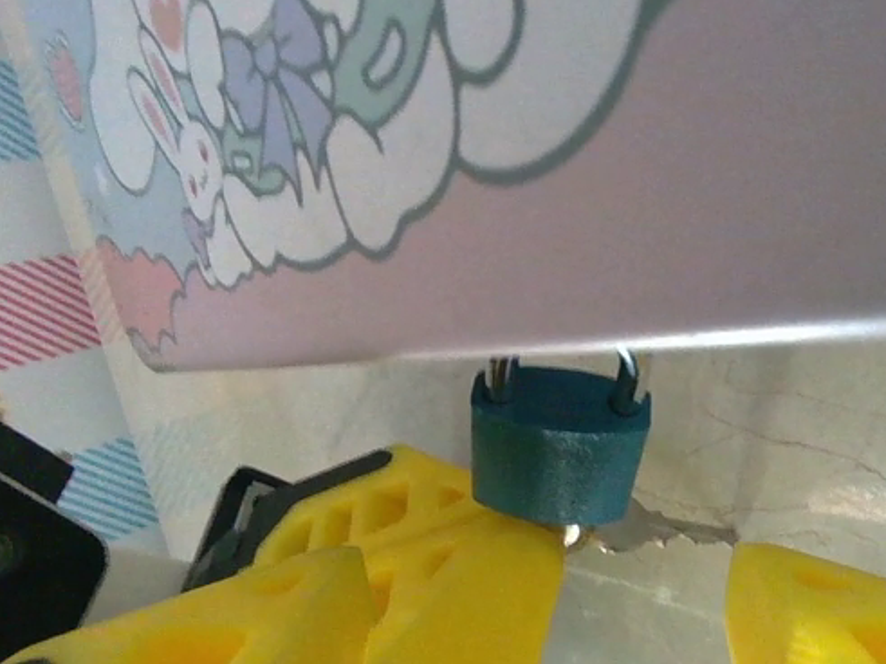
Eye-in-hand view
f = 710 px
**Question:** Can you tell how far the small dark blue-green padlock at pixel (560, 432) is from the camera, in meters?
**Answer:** The depth is 0.097 meters.

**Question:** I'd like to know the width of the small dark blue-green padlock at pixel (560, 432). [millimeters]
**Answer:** Around 26 millimeters across.

